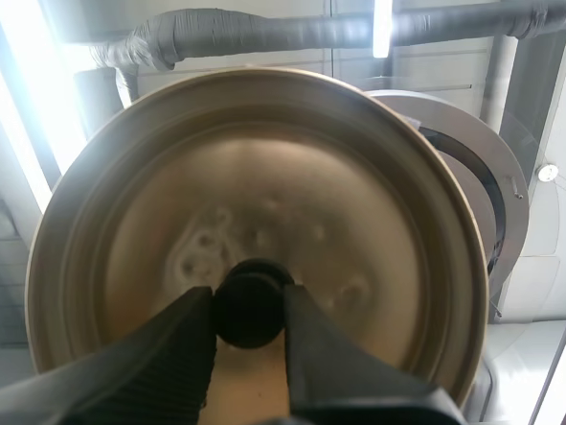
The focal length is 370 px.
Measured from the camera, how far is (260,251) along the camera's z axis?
156 millimetres

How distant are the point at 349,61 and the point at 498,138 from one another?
99.9 cm

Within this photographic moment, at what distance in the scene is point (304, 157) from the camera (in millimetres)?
151

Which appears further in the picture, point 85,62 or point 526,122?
point 526,122

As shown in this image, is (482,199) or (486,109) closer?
(482,199)

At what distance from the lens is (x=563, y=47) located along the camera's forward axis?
144.7 centimetres

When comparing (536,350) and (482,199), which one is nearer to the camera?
(482,199)

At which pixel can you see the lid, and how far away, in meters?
(345,233), 0.151 meters

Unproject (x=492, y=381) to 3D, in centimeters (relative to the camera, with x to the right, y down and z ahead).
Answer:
(103.1, 82.9, 177.8)

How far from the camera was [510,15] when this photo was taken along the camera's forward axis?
0.963 meters

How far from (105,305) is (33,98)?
128.8cm

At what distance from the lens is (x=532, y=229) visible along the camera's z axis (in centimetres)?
117.0

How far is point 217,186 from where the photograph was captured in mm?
155

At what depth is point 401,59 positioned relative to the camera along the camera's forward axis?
1.789m

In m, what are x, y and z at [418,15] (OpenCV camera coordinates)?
(0.375, -0.542, 1.009)

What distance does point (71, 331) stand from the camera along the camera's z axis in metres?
0.146

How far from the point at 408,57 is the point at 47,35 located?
58.30 inches

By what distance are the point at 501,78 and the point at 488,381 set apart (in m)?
1.440
